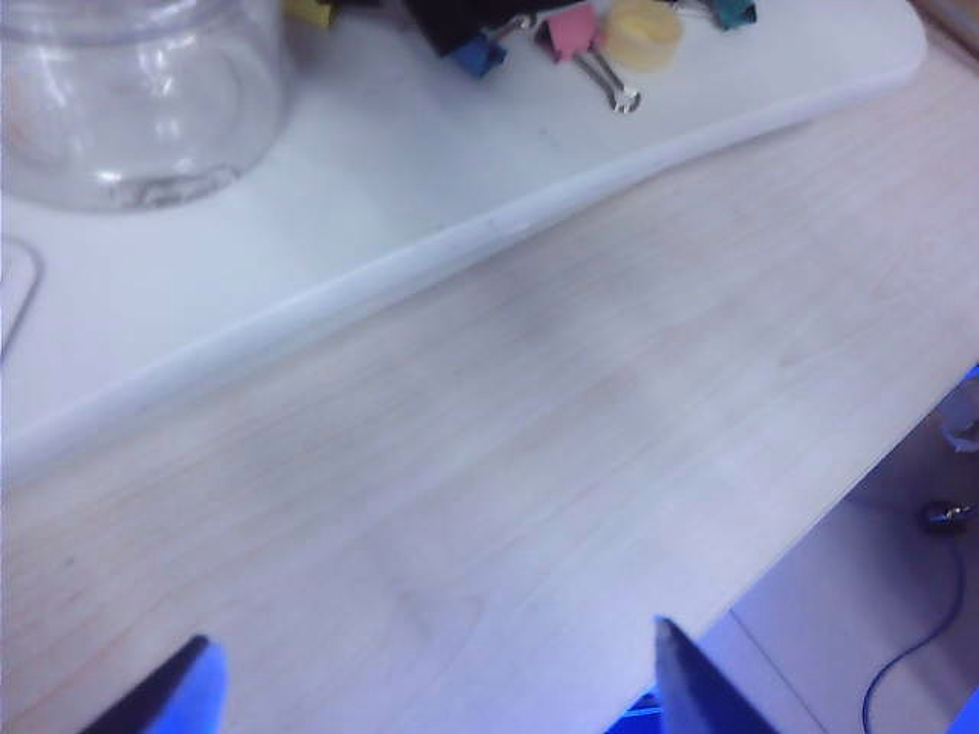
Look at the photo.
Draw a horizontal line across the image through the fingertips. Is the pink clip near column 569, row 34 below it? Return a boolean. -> False
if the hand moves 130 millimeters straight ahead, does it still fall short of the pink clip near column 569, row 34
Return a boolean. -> True
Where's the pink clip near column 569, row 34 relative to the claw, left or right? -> right
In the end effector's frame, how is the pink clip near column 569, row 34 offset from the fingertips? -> Right: 34 millimeters / up: 61 millimeters / forward: 243 millimeters
